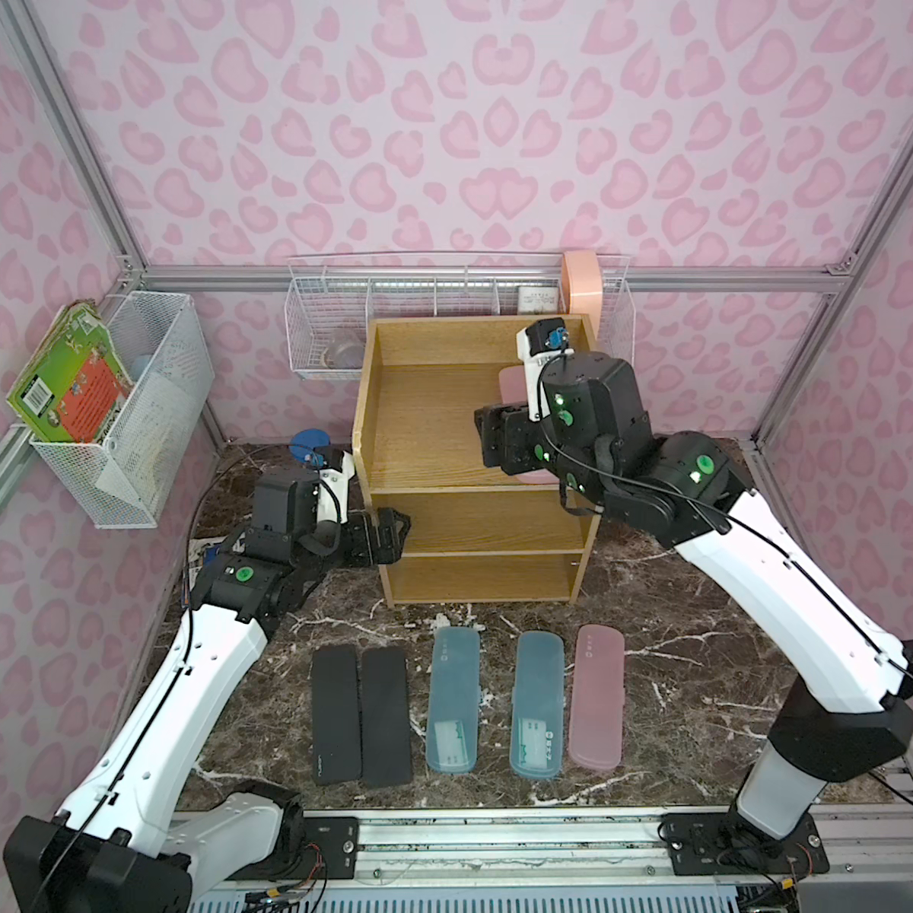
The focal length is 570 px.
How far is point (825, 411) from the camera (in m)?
1.080
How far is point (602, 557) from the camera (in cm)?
104.4
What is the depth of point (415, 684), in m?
0.898
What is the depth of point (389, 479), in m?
0.748
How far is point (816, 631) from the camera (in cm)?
42.0
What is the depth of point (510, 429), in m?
0.553
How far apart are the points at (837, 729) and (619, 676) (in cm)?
47.7
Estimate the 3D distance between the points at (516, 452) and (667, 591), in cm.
57.4
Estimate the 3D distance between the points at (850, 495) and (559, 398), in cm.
84.5
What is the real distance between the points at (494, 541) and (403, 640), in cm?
24.2
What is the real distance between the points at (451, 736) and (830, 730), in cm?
52.3
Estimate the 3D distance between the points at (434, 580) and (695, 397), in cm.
67.3
